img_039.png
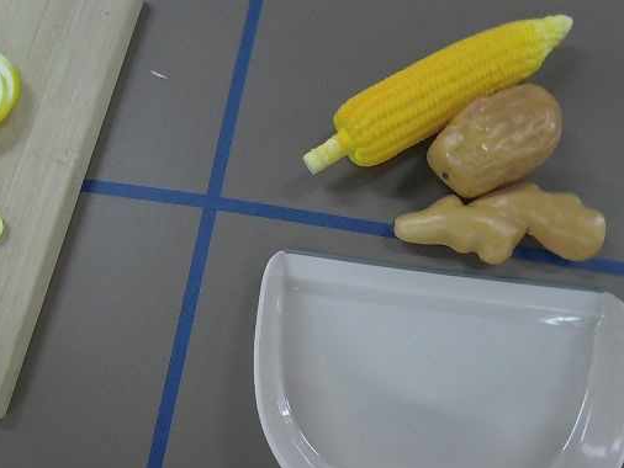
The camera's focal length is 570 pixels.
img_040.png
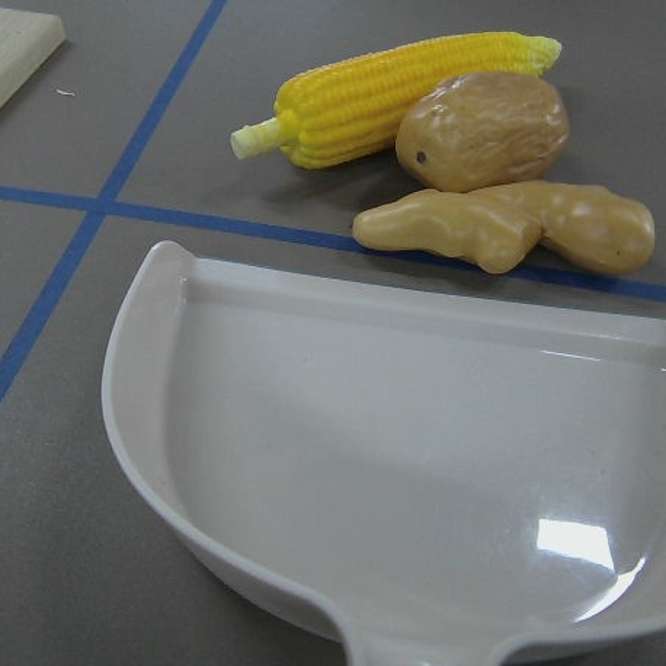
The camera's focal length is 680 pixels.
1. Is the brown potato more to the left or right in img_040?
Right.
